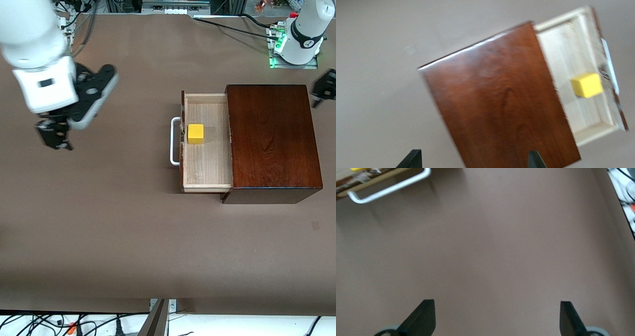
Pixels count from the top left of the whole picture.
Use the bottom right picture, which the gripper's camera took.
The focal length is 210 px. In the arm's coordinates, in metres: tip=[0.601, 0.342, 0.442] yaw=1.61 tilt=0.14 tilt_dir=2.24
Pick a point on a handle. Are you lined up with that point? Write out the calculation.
Handle: at (388, 190)
Where the gripper would land: (490, 245)
Offset right in the image ≈ -0.208 m
Offset up in the image ≈ 0.133 m
Image right, in the arm's axes = (cos(yaw), sin(yaw)) = (cos(1.61), sin(1.61)) = (-0.039, 0.999)
Image up, in the arm's axes = (-sin(yaw), cos(yaw)) = (-0.999, -0.039)
Move = offset right × image right + offset up × image up = -0.208 × (-0.039, 0.999) + 0.133 × (-0.999, -0.039) = (-0.125, -0.213) m
Goal = tip + move = (0.601, 0.342) + (-0.125, -0.213) = (0.476, 0.129) m
Distance to move = √((-0.125)² + (-0.213)²) = 0.247 m
Lined up (within 0.02 m)? 0.247 ≥ 0.02, so no
